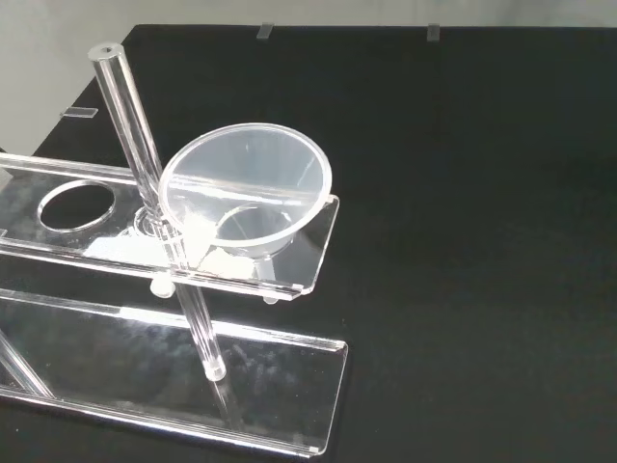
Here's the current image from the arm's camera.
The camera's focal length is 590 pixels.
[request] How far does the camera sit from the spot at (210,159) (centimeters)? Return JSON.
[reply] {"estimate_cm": 33.1}
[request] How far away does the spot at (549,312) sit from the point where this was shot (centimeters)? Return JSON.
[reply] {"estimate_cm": 49.7}
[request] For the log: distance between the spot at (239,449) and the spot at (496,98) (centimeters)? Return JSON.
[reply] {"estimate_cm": 51.5}
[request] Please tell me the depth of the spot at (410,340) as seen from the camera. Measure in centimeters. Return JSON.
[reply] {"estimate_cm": 48.6}
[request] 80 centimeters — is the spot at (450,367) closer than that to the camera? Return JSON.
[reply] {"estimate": true}
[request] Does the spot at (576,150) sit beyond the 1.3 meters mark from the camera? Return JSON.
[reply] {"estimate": false}
